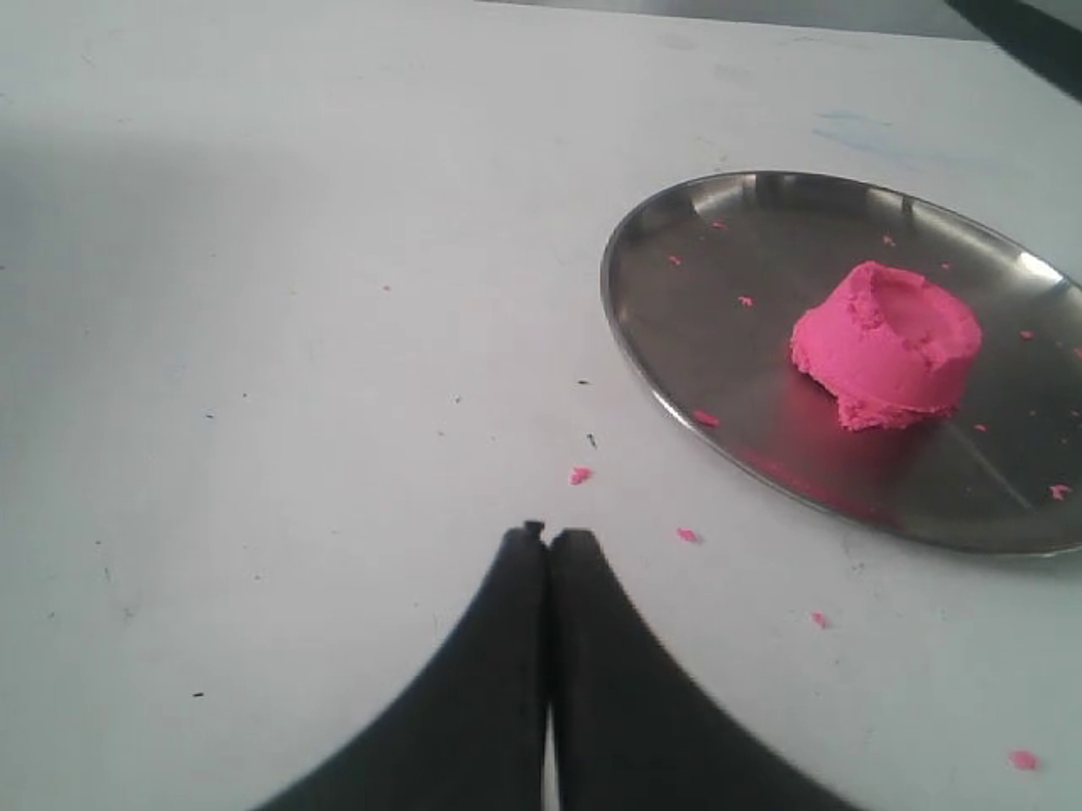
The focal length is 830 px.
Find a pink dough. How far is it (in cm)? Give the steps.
Pixel: (891, 342)
Opposite edges: (834, 290), (948, 413)
Span in pixels = √((948 − 834)² + (413 − 290)²) = 168 px
Actual span ≈ 6.9 cm
Distance from the camera = focal length × actual span / span in pixels = 830 × 6.9 / 168 = 34.1 cm
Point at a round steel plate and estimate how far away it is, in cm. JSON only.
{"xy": [715, 266], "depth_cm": 42.7}
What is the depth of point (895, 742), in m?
0.245
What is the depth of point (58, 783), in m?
0.205
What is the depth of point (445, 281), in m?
0.387
